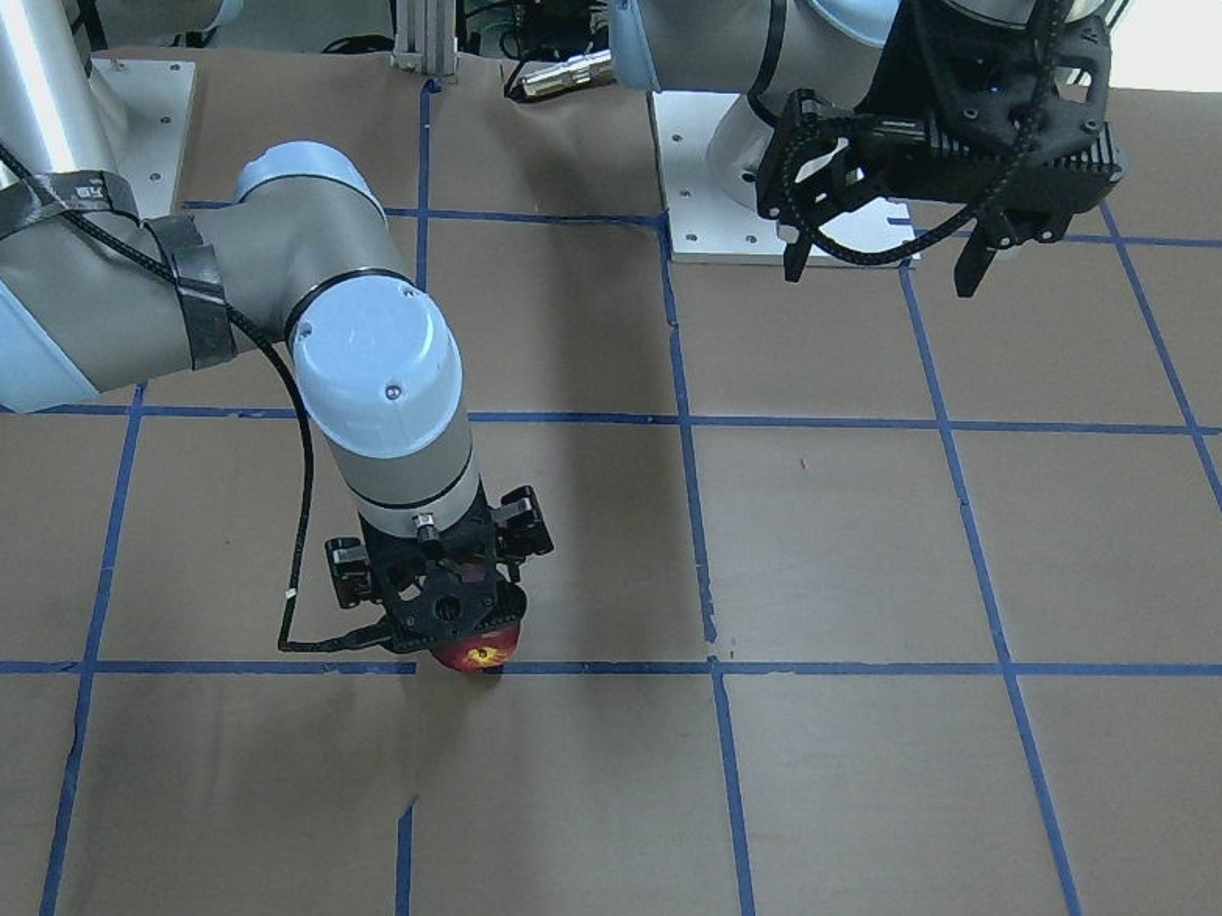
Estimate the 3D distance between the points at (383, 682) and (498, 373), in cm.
31.5
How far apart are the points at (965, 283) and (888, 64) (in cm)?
14.5
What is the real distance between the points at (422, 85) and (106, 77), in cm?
33.1
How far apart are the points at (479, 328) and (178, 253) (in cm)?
50.4
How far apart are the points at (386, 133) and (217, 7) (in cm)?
22.1
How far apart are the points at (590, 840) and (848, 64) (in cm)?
69.7
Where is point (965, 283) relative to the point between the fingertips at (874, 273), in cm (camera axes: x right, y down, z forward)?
4.3, 0.8, -1.5
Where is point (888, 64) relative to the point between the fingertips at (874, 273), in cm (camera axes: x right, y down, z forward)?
-3.3, -6.7, -11.3
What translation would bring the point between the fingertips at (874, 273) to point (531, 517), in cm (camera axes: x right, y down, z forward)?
-18.2, 13.3, 11.4
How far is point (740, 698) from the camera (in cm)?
85.5
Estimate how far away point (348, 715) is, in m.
0.832
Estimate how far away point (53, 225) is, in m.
0.530
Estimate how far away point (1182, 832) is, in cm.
81.8
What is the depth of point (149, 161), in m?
1.095
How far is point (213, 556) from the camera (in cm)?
89.7
